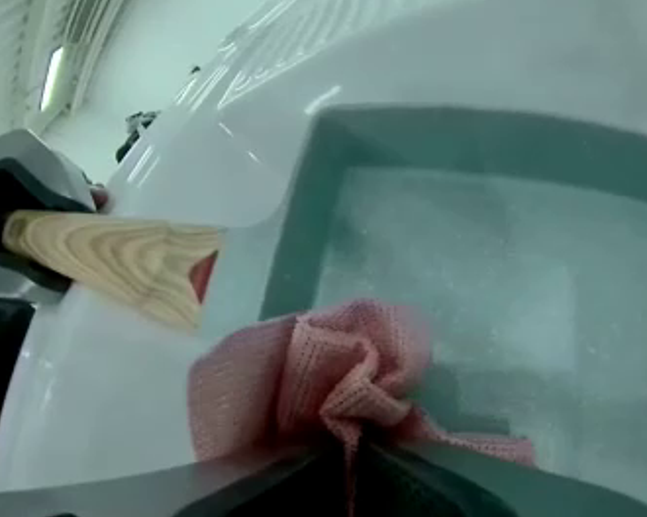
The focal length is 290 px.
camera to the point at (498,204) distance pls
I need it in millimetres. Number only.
116
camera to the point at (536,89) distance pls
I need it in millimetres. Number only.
117
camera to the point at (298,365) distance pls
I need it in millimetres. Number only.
98
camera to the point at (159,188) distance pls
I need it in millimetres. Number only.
189
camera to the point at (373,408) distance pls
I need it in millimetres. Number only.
94
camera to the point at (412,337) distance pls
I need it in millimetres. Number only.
103
